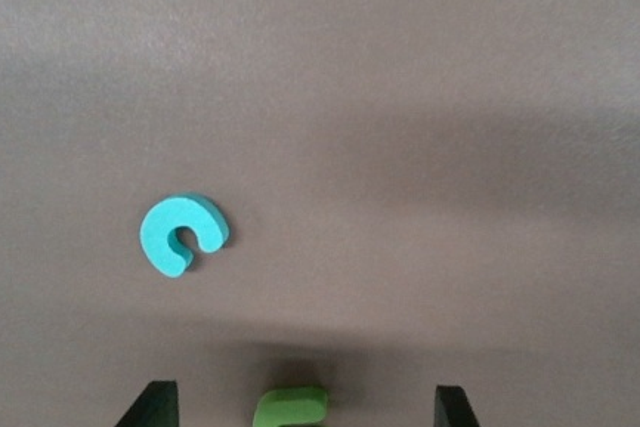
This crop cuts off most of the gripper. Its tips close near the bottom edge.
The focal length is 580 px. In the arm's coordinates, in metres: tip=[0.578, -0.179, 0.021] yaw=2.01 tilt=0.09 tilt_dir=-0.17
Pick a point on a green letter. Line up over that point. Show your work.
Green letter: at (296, 423)
Going straight down, the gripper lands at: (313, 388)
Gap right in the picture ≈ -0.006 m
Gap up in the picture ≈ -0.015 m
Picture right, in the arm's axes = (cos(yaw), sin(yaw)) = (cos(2.01), sin(2.01)) = (-0.425, 0.905)
Picture up, in the arm's axes = (-sin(yaw), cos(yaw)) = (-0.905, -0.425)
Move = gap right × picture right + gap up × picture up = -0.006 × (-0.425, 0.905) + (-0.015) × (-0.905, -0.425) = (0.016, 0.001) m
Goal = tip + move = (0.578, -0.179) + (0.016, 0.001) = (0.594, -0.178) m
Length of the move = √(0.016² + 0.001²) = 0.016 m
Lined up before moving (within 0.02 m)? 0.016 < 0.02, so yes
